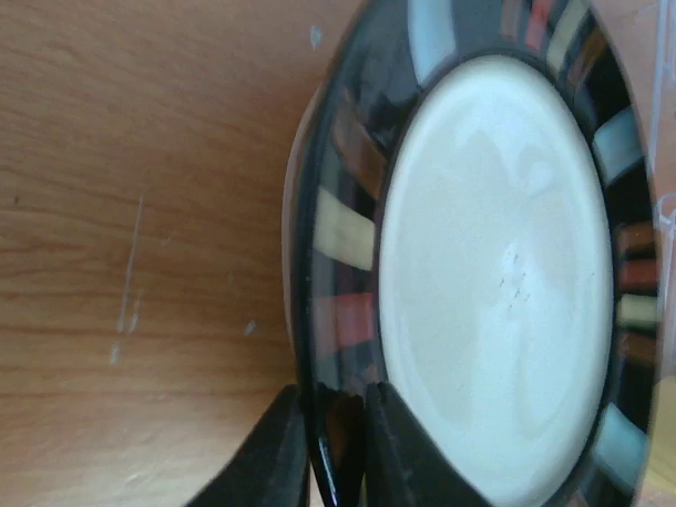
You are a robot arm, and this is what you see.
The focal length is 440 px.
Tell me the distance from the viewpoint to the point at (95, 480). [millimeters] Number only.
111
Along the viewing direction, how far away is the point at (266, 200) in millimeters? Number only.
144
What's the depth of the point at (150, 494) in this frame in millimeters? Number only.
119
Find the distance between the point at (252, 365) and the camera. [millimeters] Number only.
140
camera to the point at (482, 187) distance pls
[millimeters] Number only.
157
In this photo, does the point at (481, 428) lie less than 100mm from the point the shot was taken from?
No
Could you estimate how far the point at (75, 29) is from the camera in millimeters? Number only.
111
